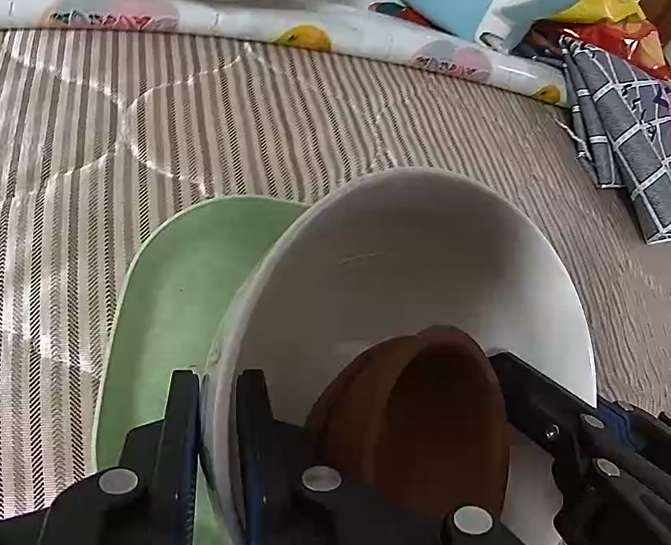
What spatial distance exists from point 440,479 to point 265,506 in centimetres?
6.5

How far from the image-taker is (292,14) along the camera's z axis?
28.8 centimetres

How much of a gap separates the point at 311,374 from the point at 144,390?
0.188ft

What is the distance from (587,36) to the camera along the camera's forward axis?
46.4cm

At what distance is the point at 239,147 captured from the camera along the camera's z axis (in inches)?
9.67

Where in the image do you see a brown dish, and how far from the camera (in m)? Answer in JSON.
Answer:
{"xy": [424, 416], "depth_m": 0.128}

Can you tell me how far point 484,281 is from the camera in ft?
0.508

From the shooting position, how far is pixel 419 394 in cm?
12.9

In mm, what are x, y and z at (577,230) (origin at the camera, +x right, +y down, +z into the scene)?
(192, -31, 352)

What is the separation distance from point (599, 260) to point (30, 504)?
0.392 m

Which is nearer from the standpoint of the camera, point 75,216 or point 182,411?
point 182,411

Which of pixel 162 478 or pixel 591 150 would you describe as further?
pixel 591 150

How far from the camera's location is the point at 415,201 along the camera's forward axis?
131 millimetres

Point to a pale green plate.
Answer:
[176, 296]

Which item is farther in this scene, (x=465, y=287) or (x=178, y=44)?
(x=178, y=44)

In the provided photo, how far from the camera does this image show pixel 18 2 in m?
0.204

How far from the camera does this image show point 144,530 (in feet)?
0.219

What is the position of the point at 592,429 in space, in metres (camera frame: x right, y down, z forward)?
(0.073, 0.041, 0.117)

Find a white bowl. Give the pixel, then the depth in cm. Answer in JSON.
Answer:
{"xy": [424, 280], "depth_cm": 15.3}
